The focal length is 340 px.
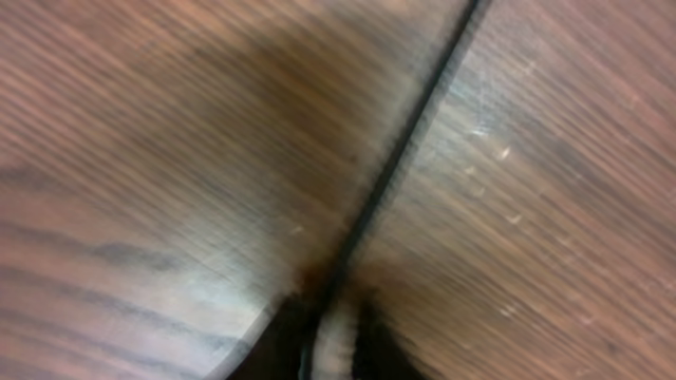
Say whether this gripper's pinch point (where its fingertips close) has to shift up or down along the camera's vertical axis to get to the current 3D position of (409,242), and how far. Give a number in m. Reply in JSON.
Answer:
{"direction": "up", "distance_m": 0.019}

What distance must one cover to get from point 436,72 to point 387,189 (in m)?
0.04

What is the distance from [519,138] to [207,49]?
0.293 ft

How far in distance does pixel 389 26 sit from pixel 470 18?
2.2cm

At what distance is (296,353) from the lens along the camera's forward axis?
0.238ft

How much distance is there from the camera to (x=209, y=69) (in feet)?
0.30

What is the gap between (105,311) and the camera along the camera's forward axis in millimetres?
106

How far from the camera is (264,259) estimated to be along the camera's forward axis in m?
0.10

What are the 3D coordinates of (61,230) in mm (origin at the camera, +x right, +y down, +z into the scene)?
(-82, 13, 102)

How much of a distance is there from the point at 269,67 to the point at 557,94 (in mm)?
79

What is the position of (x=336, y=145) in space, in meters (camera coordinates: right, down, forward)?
(0.000, -0.012, 0.096)

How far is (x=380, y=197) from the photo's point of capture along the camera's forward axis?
9.9 cm

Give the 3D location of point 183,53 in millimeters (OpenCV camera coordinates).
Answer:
(-41, -37, 92)

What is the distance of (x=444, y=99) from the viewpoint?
0.307 feet

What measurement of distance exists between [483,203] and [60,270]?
0.423 feet

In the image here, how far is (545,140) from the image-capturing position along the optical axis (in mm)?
96

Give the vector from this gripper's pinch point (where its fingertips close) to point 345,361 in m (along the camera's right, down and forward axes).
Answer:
(0.004, 0.020, 0.014)

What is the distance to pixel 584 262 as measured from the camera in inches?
4.01

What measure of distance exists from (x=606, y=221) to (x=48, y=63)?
0.17 m

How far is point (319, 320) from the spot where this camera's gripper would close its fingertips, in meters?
0.01

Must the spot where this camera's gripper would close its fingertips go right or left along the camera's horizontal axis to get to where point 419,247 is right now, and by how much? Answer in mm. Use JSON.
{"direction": "right", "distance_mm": 25}

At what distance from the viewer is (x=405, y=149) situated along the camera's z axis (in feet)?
0.32
